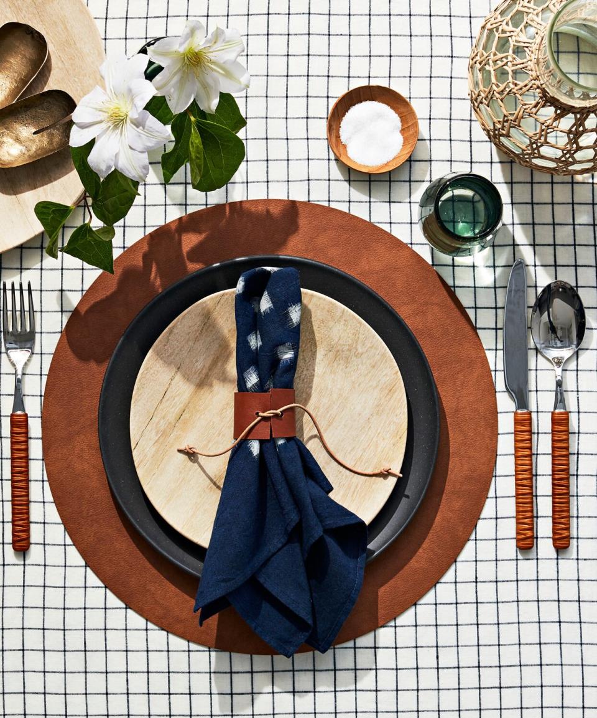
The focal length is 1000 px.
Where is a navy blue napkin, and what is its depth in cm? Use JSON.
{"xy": [278, 499], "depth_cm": 77.9}
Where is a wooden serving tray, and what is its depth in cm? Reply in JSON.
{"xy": [208, 408], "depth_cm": 81.5}
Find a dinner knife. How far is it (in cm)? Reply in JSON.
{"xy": [518, 399], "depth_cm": 83.3}
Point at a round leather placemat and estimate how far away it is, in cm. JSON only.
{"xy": [219, 246], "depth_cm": 83.2}
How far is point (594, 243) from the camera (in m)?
0.851
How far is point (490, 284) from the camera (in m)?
0.845
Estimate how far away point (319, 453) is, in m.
0.816
